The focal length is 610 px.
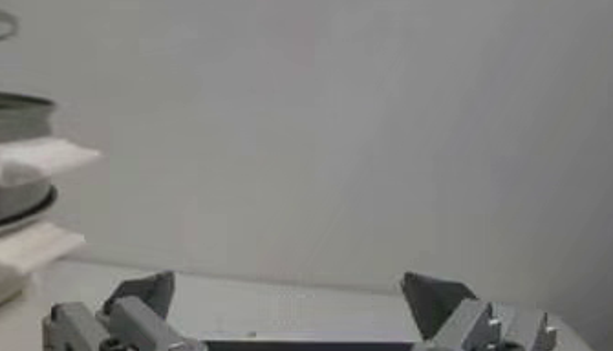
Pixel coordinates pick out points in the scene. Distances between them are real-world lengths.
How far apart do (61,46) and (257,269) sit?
352mm

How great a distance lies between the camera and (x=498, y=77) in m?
0.676

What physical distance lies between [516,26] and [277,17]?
261 mm

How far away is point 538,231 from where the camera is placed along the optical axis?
70.1 cm

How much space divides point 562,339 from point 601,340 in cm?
10.0

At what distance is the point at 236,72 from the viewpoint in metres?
0.686

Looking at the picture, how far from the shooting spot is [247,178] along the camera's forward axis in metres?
0.704

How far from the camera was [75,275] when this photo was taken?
675 mm

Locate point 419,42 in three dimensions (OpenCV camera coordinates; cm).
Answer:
(12.4, -14.7, 67.3)

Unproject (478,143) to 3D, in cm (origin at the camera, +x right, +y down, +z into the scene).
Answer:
(18.9, -3.6, 68.7)

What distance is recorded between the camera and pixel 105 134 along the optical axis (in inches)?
27.76

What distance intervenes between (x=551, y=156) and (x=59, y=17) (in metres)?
0.584

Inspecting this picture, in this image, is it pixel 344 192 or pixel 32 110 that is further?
pixel 344 192

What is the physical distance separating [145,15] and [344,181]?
0.299m

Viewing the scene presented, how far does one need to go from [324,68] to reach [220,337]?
311 millimetres

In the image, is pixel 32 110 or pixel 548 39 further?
pixel 548 39

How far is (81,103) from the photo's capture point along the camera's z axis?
2.300 ft

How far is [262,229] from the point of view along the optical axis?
713 mm

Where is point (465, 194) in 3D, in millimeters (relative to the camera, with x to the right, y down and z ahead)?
(177, 21, 697)

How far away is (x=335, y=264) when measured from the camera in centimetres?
71.5
